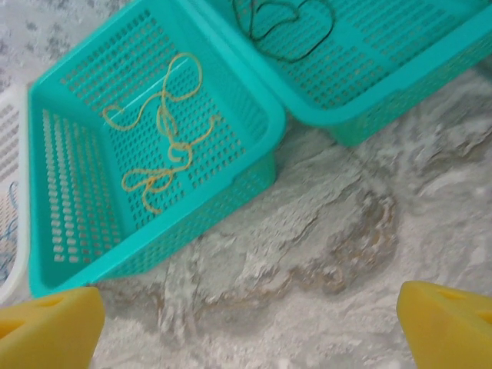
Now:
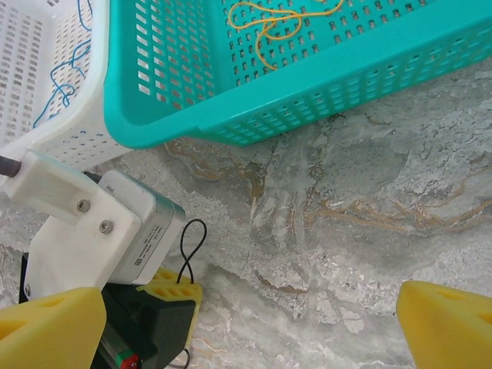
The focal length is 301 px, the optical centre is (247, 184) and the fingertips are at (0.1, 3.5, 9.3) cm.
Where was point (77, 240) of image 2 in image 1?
out of view
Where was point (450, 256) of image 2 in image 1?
[281, 314]
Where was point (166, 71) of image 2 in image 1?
[76, 238]
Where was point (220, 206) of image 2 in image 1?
[136, 324]
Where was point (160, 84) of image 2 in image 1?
[71, 250]
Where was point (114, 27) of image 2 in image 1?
[34, 222]
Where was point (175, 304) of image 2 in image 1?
out of view
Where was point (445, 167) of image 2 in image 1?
[267, 255]
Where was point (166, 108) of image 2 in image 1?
[77, 266]
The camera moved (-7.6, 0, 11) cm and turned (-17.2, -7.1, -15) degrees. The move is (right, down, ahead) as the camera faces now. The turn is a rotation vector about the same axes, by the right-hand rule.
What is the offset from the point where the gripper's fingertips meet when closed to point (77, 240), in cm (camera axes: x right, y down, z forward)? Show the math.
Match in image 1: out of view, so can't triangulate
Depth by eye: about 12.6 cm
Right of the camera = (x - centre x) * depth / focal length = (77 - 247) * 12.6 / 301 = -7.1 cm
Down from the camera = (y - centre y) * depth / focal length = (240 - 184) * 12.6 / 301 = 2.3 cm
Offset = (right, down, depth) - fingertips = (-7.1, 2.3, 12.6) - (0.1, 3.5, 9.3) = (-7.2, -1.2, 3.3) cm
Between the fingers? no
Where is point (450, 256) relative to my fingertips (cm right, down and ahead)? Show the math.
Match in image 1: (281, 314)
Lens distortion: small
Without the rotation = (281, 314) rotated by (17.2, 7.1, 15) degrees = (293, 227)
Disparity in x = 293 - 450 = -157 px
Pixels from centre = 293 - 247 = 46 px
Depth = (focal length * move right - pixels from centre * move ahead) / disparity = (301 * (-7.6) - 46 * 11) / (-157) = (-2287.6 - 506) / (-157) = -2793.6 / (-157) = 17.8 cm
Right of the camera: about 12.2 cm
Down from the camera: about 4.3 cm
Offset = (right, down, depth) - fingertips = (12.2, 4.3, 17.8) - (0.1, 3.5, 9.3) = (12.1, 0.8, 8.5) cm
Between the fingers? no
